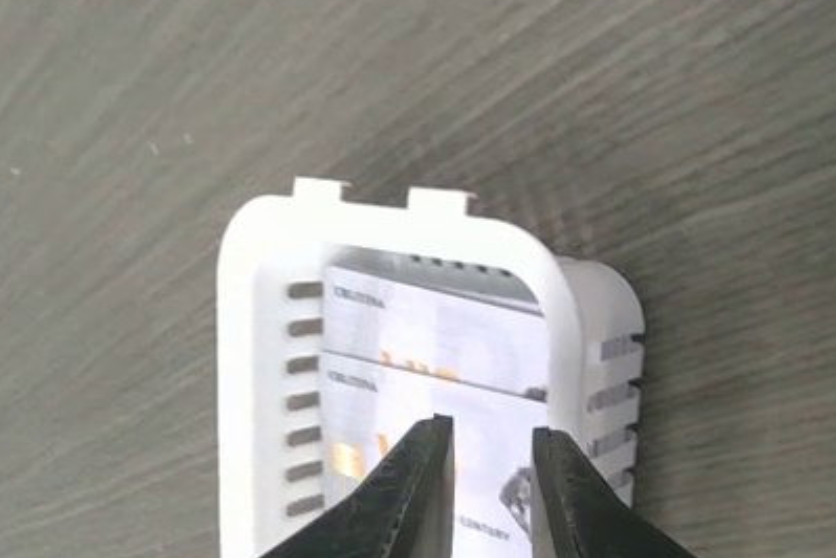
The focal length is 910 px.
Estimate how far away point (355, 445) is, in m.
0.230
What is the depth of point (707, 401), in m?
0.186
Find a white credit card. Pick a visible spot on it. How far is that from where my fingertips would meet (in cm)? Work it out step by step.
Where the fingertips would meet: at (483, 448), depth ~ 14.9 cm
White credit card: at (420, 330), depth ~ 20.9 cm
Ahead = object depth - fingertip depth = 20.9 - 14.9 = 6.0 cm
Right of the fingertips ~ -1.6 cm
Down from the fingertips ~ -2.0 cm
Straight-line distance = sqrt(ahead**2 + right**2 + down**2) = sqrt(6.0**2 + (-1.6)**2 + (-2.0)**2) = 6.5 cm
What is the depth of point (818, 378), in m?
0.170
